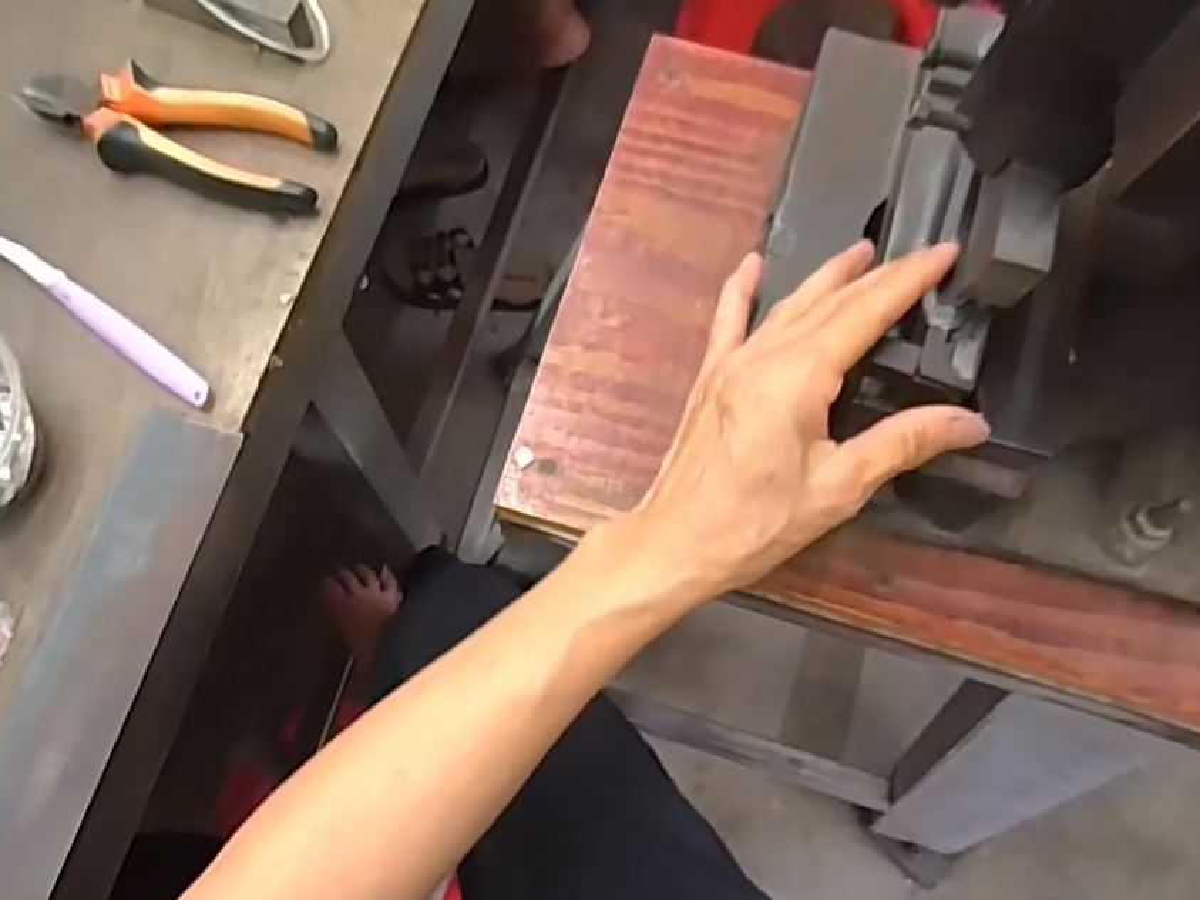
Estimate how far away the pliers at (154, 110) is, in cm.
43.6
